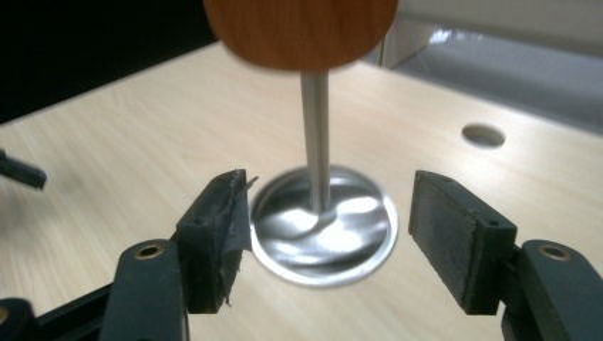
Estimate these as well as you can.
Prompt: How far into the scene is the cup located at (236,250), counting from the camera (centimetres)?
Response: no cup in this image

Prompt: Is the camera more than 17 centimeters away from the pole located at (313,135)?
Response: yep

